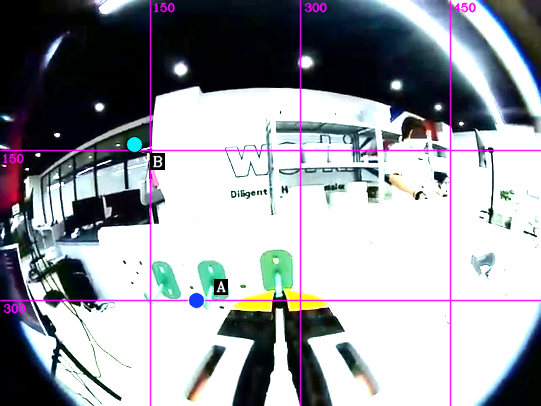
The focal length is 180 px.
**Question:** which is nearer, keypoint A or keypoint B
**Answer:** Keypoint A is in front.

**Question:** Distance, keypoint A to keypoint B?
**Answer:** My estimate is 12.3 ft.

